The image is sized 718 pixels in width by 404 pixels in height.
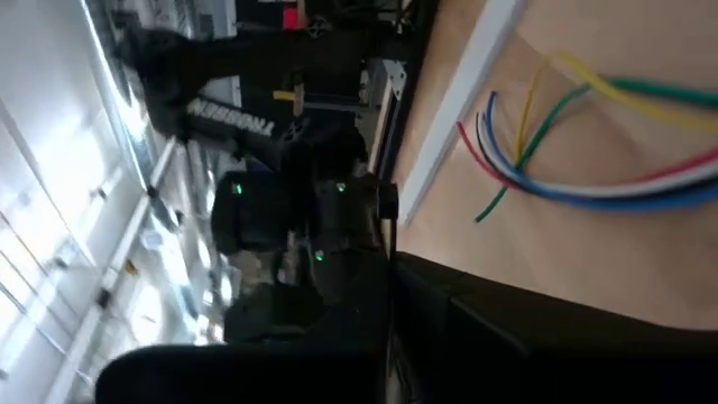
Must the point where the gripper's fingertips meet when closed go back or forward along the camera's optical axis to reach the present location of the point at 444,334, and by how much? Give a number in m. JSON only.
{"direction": "back", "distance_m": 0.044}

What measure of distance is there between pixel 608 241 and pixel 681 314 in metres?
0.06

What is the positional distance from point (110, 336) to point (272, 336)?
4593 millimetres

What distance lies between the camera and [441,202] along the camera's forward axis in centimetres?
47.8

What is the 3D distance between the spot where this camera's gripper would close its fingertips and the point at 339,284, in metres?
0.17

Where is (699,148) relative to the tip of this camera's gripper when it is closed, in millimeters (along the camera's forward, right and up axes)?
(64, 154, 46)

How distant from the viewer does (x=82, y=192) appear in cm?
344.5

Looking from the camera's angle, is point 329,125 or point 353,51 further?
point 353,51

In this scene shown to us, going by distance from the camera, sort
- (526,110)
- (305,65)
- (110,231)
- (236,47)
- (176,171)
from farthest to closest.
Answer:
(176,171) > (110,231) > (305,65) > (236,47) > (526,110)

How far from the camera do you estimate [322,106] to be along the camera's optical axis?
2.88m

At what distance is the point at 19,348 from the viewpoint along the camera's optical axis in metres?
2.74

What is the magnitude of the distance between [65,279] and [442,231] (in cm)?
396.4

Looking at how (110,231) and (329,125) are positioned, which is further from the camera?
(110,231)

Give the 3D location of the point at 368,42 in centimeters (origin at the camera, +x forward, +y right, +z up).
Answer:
(53.3, 1.1, 24.0)

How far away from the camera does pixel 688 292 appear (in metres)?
0.18

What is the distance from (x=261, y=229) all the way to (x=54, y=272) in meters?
3.88

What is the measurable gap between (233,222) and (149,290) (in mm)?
4984

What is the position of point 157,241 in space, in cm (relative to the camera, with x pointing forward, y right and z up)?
(443.8, -250.4, -45.0)

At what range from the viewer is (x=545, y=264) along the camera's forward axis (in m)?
0.28

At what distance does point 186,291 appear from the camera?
4.83 m

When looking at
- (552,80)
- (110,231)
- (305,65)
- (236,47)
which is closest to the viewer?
(552,80)

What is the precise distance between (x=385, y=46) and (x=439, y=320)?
21.42 inches

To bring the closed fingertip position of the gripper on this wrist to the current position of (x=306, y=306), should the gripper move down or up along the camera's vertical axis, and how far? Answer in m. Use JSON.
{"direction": "down", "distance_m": 0.042}

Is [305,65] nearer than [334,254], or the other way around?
[334,254]

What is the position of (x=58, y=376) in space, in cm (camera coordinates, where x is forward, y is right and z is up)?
(311.1, -261.7, -148.2)

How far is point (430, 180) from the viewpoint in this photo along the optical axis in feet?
1.70

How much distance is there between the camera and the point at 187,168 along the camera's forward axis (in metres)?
4.55
